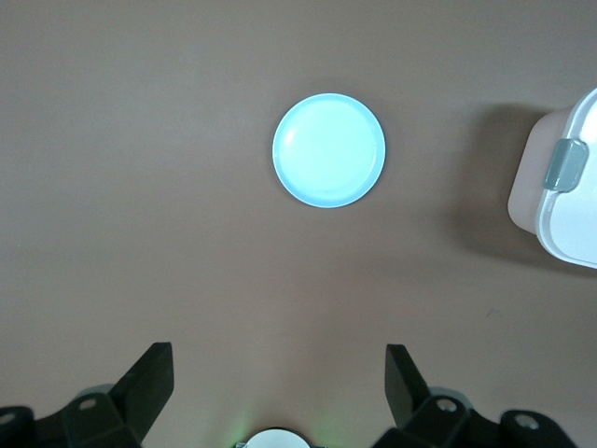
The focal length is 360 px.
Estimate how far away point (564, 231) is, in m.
0.468
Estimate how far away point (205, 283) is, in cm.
67.1
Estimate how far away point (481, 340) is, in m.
0.666
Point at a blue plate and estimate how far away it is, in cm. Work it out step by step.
Position in the image: (328, 139)
Opposite edges: (328, 93), (328, 207)
Size in pixels = 207 - 93 = 114 px
Real size ≈ 18.6 cm
Distance = focal length × real size / size in pixels = 360 × 18.6 / 114 = 58.7 cm
